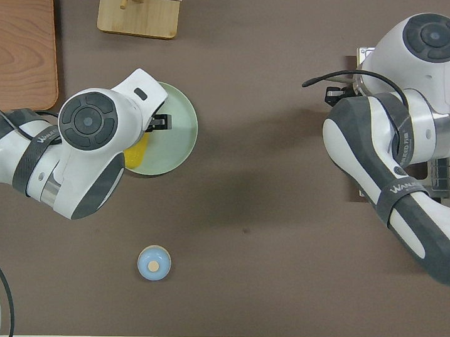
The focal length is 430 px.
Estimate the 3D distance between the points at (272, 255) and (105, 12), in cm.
58.4
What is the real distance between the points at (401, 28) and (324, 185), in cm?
40.2
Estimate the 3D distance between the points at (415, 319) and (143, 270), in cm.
52.7
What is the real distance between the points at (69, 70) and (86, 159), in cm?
40.1
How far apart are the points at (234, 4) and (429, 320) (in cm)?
72.3
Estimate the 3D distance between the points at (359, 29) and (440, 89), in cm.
41.3
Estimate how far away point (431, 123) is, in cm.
50.9
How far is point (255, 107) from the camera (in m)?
0.857
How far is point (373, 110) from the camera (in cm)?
52.1
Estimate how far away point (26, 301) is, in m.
0.821
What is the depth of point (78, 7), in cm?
87.9
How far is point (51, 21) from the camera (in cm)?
86.8
